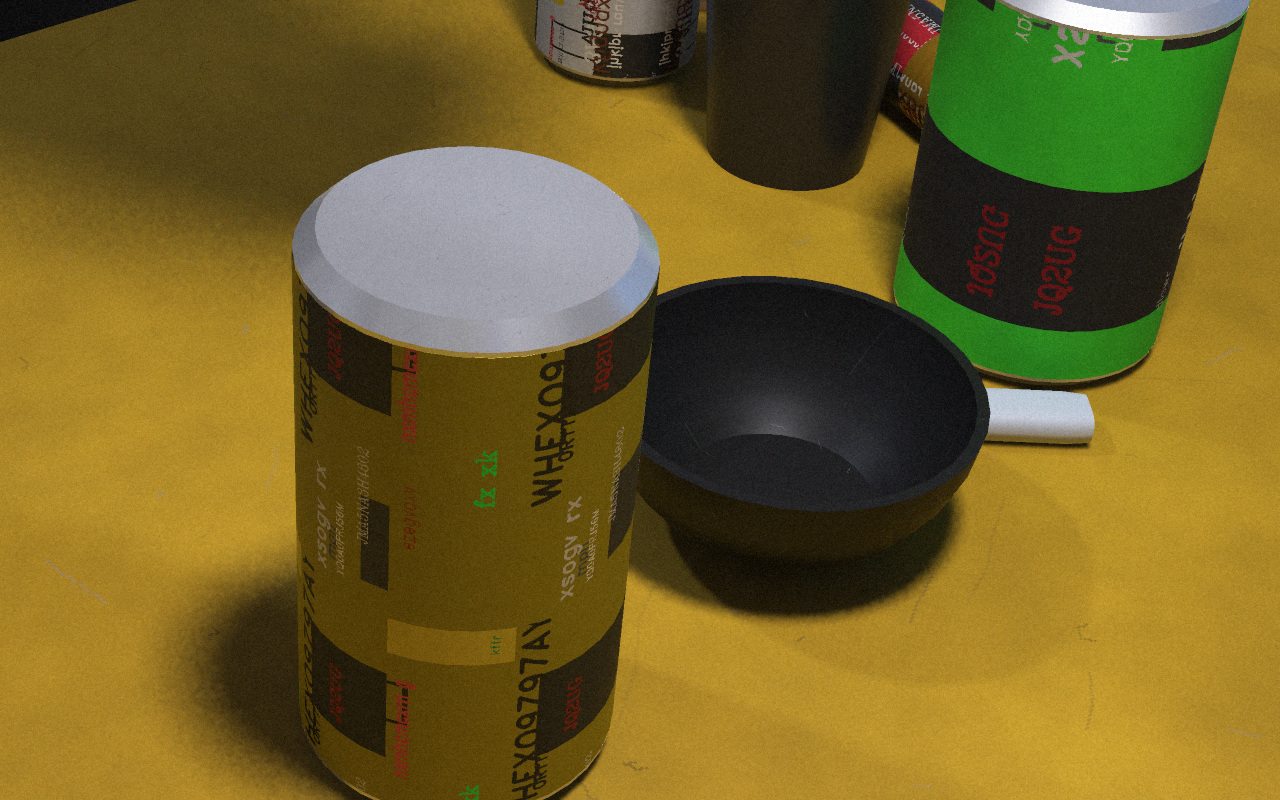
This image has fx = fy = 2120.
[request] What depth does the camera see the can near [466, 468] at? Answer in a sentence.
[reply] The distance between the lens and the can near [466, 468] is 0.370 m.
[request] Depth of the plug near [1039, 416] from the viewer? Tell me briefly.
[reply] The plug near [1039, 416] sits 0.541 m from the camera.
[request] distance the bowl near [802, 420] and the plug near [1039, 416]
Answer in a sentence.
[reply] The direct distance between the bowl near [802, 420] and the plug near [1039, 416] works out to 0.062 m.
[request] Say the depth of the surface at [1189, 564]. Answer in a sentence.
[reply] The distance between the lens and the surface at [1189, 564] is 0.512 m.
[request] From this vantage point, how far off is the bowl near [802, 420]? Answer in a sentence.
[reply] The z-distance from the camera to the bowl near [802, 420] is 0.534 m.
